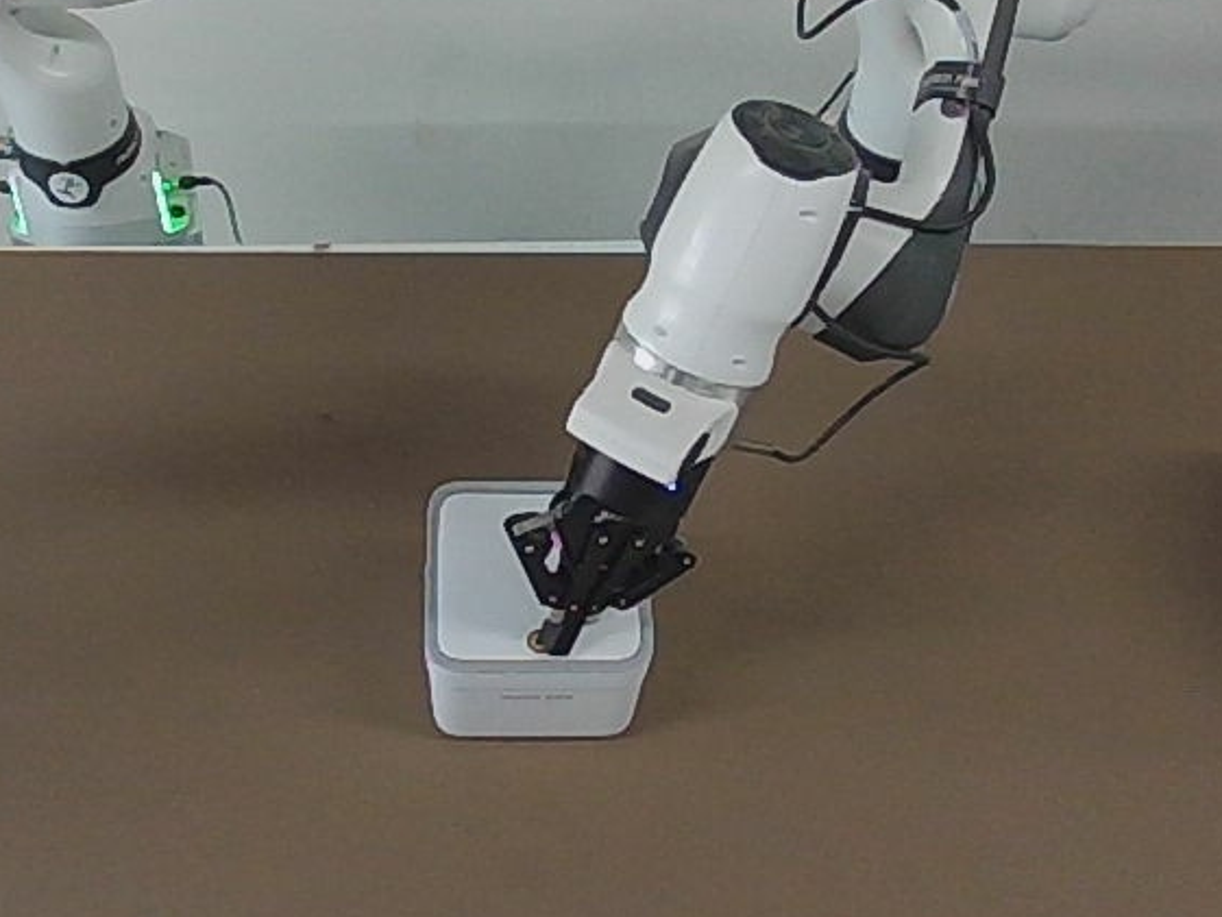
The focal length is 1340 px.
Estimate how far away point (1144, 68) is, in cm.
187.8
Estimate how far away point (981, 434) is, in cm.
112.0
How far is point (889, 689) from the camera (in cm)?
98.7
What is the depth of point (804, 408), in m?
1.145
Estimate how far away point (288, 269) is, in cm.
122.7
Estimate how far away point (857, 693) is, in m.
0.984
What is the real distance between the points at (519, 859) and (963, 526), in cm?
45.3
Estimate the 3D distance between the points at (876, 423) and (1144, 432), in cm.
22.5
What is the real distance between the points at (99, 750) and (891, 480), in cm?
65.5
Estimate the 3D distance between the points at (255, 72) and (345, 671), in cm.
112.6
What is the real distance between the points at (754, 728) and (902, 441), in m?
0.308
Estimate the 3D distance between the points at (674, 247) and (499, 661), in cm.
30.1
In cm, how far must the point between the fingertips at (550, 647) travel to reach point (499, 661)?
3.3
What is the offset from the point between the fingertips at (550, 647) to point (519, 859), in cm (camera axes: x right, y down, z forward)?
-1.9, 14.7, 4.1
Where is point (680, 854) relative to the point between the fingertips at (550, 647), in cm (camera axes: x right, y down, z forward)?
9.0, 14.5, 4.5
